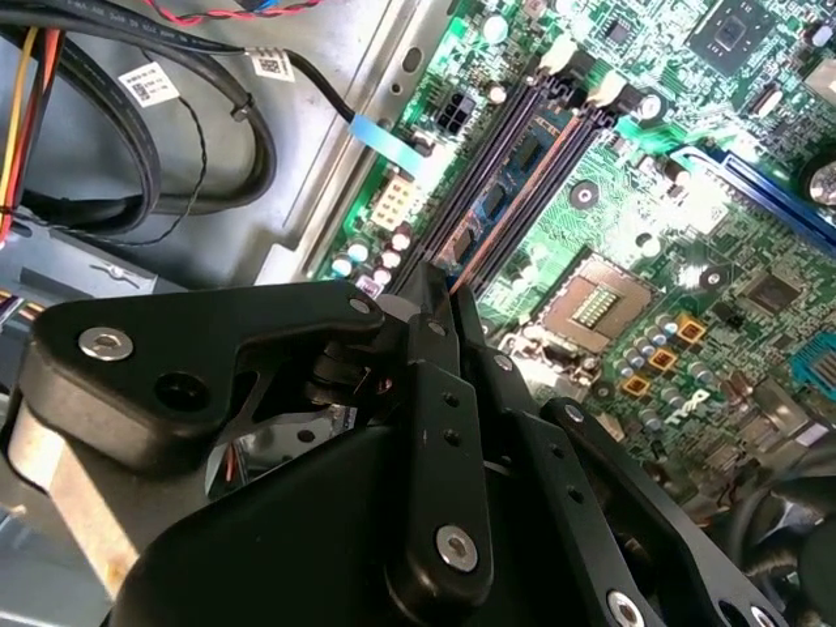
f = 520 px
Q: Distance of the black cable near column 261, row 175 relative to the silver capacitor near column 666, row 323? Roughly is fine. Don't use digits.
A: Nineteen centimetres
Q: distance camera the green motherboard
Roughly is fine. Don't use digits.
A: Twenty-three centimetres
